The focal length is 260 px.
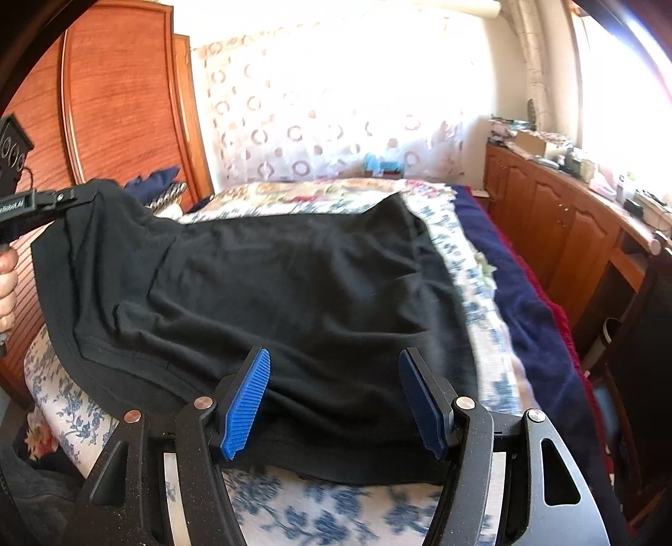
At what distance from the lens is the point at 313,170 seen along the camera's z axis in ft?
6.387

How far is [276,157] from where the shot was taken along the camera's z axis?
1.910 metres

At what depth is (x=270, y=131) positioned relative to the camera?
5.793ft

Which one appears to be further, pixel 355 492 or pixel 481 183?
pixel 481 183

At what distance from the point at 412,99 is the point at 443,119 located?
267mm

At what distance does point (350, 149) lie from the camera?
1808mm

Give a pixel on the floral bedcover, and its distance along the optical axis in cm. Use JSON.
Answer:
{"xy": [328, 504], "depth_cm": 10.9}

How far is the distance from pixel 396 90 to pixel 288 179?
1128 millimetres

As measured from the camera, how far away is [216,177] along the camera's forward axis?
6.719ft

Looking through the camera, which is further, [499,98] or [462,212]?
[499,98]

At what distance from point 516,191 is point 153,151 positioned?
201.2 cm

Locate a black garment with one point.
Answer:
[273,294]

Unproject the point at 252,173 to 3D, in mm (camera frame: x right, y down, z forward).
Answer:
(-726, -947, 2011)

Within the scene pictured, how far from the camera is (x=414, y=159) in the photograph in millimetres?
1754

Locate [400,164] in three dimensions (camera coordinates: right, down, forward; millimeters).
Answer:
(463, -888, 1753)

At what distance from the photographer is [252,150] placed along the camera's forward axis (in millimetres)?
1883

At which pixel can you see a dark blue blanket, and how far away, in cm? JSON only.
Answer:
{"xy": [525, 303], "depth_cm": 52.2}

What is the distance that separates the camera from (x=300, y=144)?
5.973 feet

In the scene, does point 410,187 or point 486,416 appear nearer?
point 486,416

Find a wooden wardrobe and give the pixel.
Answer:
(122, 93)

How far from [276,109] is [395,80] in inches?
36.37
